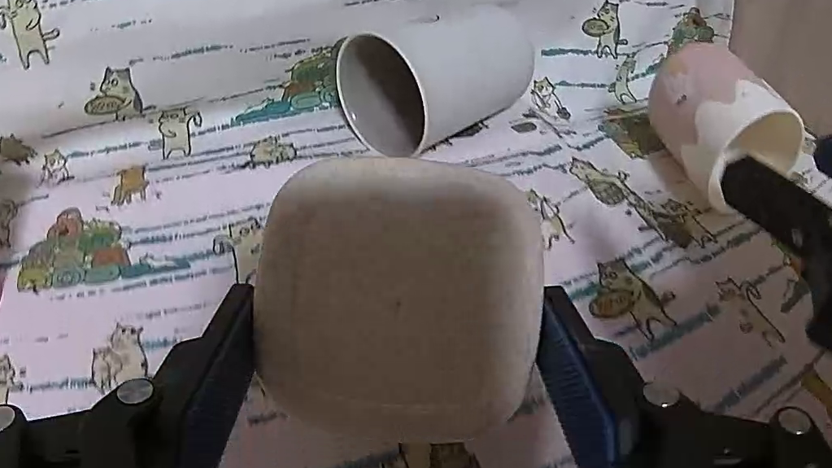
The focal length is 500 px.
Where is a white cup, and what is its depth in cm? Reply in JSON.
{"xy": [416, 62], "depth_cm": 26.1}
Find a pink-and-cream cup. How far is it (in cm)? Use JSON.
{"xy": [713, 114], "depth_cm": 24.6}
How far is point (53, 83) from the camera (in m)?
0.26
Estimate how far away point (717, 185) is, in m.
0.25
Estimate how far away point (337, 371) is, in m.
0.10
